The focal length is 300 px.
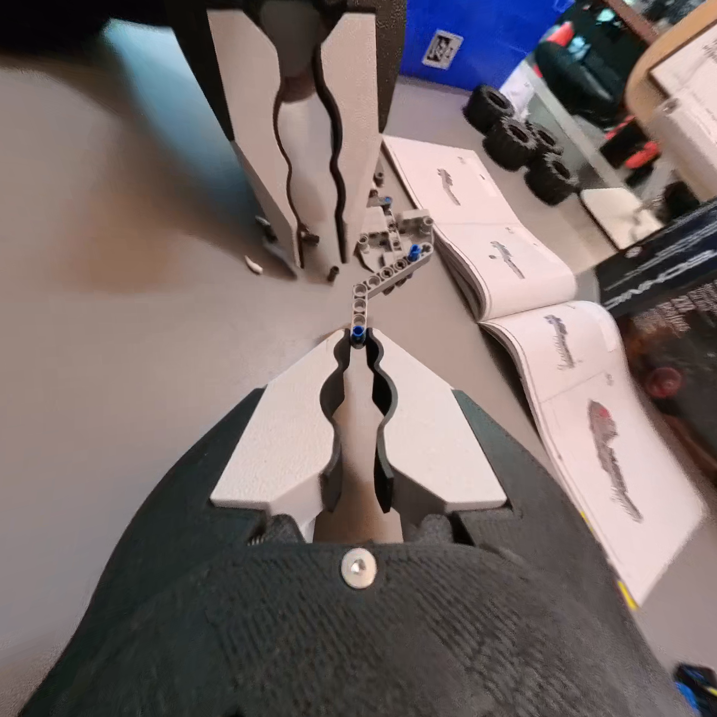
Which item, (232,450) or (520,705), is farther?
(232,450)

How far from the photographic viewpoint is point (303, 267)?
0.18 meters

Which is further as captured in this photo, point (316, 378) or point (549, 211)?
point (549, 211)

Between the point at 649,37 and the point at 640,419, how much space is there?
1704 mm

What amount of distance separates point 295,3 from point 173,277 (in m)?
0.13

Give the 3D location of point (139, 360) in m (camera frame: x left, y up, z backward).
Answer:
(0.099, -0.001, -0.136)

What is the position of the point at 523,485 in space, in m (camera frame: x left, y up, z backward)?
(-0.037, -0.028, -0.067)

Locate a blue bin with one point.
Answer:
[465, 39]

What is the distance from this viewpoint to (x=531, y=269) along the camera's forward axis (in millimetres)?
251

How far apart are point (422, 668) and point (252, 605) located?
2.5cm

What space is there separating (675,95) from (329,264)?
383 mm

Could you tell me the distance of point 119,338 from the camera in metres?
0.14

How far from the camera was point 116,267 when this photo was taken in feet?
0.48

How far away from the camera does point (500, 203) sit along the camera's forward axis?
1.002 ft

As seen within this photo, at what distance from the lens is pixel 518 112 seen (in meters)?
0.39

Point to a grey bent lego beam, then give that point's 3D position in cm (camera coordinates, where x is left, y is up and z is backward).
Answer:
[382, 275], at (-1.2, 4.1, -14.9)

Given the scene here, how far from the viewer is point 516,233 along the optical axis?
28.7 cm

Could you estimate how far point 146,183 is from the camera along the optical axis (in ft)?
0.56

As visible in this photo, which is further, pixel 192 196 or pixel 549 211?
pixel 549 211
